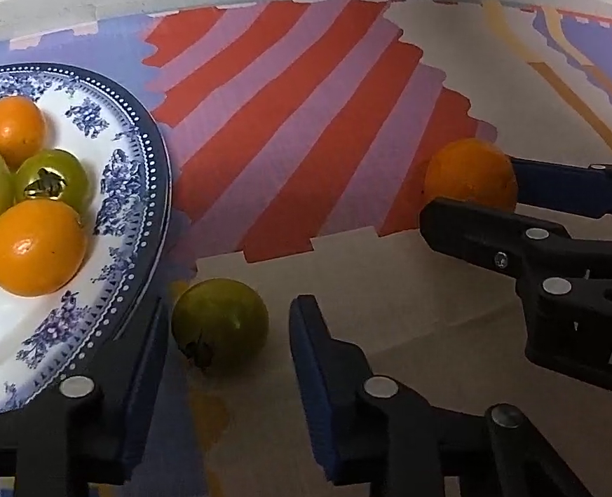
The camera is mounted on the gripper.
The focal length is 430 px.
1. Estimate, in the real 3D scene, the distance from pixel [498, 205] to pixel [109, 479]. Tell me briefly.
Pixel [498, 205] and pixel [109, 479] are 15.0 cm apart.
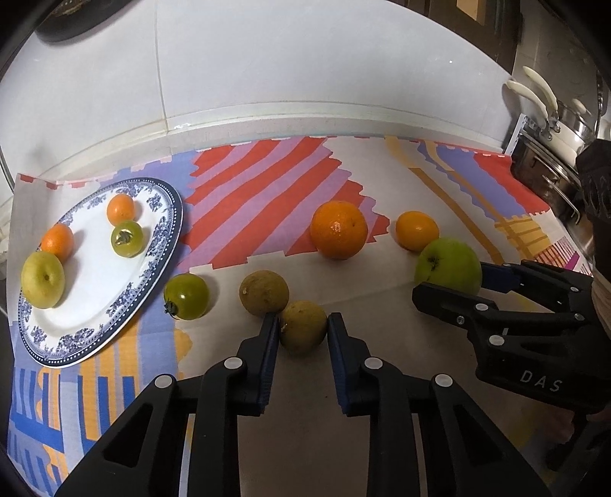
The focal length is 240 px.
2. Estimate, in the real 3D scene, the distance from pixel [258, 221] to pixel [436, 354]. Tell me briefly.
Pixel [258, 221] and pixel [436, 354] are 16.9 cm apart.
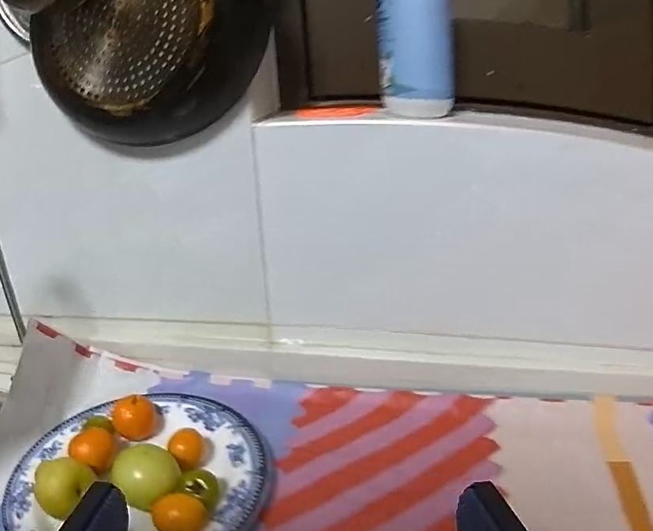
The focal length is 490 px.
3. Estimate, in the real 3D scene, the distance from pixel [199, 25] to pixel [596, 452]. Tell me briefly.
Pixel [199, 25] and pixel [596, 452] are 46.5 cm apart.
